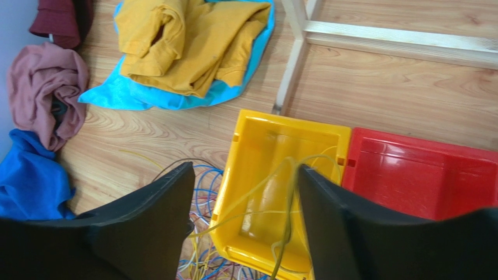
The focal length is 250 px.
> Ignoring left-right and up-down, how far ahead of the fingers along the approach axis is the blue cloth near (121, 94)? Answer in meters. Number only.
0.265
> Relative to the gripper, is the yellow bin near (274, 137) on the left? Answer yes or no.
No
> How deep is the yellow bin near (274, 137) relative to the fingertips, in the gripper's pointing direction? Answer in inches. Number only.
5.3
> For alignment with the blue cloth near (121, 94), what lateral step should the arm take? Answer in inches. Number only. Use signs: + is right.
-8.8
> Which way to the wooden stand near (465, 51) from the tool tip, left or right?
right
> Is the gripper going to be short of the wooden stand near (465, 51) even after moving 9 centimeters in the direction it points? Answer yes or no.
Yes
